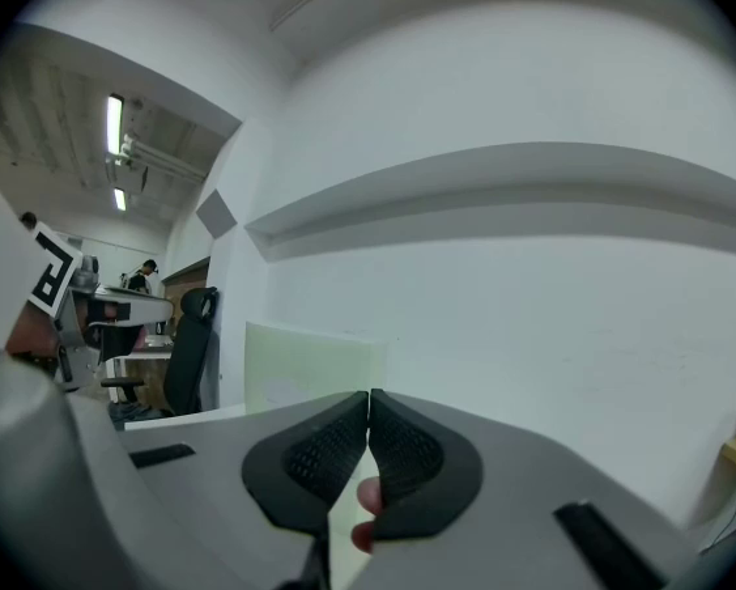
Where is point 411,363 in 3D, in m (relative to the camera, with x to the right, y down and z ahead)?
(0.117, 0.186, 0.515)

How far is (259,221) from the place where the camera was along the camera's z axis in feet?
2.611

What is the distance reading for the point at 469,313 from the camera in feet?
1.483

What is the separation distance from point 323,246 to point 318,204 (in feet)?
0.527

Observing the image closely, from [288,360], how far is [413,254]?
17.09 inches

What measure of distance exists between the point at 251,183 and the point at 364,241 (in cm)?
74.1

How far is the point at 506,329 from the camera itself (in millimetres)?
401

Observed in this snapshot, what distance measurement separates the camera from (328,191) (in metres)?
0.567

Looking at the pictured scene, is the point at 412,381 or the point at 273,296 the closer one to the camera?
the point at 412,381

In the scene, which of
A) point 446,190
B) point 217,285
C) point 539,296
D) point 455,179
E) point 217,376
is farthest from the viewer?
point 217,285

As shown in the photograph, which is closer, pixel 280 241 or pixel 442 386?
pixel 442 386

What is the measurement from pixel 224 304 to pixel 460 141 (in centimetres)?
103.9

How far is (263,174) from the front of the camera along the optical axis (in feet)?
2.725

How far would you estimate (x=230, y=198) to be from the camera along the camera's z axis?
0.786 meters

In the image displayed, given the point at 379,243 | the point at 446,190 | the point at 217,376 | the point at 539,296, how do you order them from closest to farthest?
the point at 539,296 < the point at 446,190 < the point at 379,243 < the point at 217,376

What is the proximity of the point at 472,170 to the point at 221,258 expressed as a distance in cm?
113.5

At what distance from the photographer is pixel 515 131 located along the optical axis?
0.279 m

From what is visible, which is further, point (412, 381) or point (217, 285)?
point (217, 285)

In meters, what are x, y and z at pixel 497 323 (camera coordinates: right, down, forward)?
(0.307, 0.069, 0.415)

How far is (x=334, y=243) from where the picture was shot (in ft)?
2.355

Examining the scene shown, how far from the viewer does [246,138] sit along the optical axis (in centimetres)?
79.8

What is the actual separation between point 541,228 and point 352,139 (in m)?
0.595

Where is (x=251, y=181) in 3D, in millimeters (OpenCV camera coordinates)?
(-606, -587, 860)
